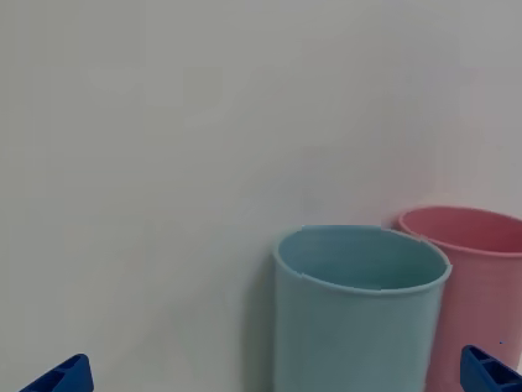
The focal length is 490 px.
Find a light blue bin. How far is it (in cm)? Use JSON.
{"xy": [353, 361], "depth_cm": 41.2}
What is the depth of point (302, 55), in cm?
45.8
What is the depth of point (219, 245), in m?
0.466
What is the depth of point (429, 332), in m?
0.433
